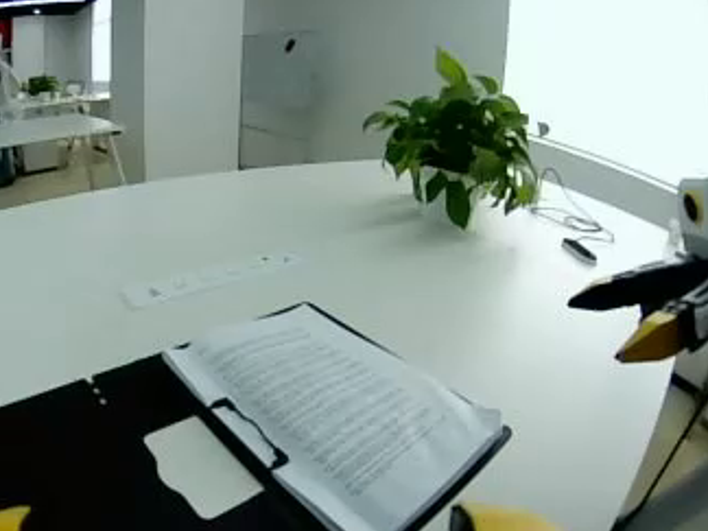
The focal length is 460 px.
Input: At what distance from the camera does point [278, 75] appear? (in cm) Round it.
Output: The depth is 338 centimeters.
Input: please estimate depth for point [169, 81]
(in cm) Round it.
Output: The depth is 259 centimeters.
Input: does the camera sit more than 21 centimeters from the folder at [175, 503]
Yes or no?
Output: yes
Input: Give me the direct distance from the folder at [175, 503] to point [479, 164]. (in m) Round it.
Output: I get 0.78 meters.
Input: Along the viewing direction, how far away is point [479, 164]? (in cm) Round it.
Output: Roughly 87 centimeters.
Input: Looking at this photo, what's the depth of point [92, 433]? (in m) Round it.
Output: Roughly 0.34 meters from the viewpoint.
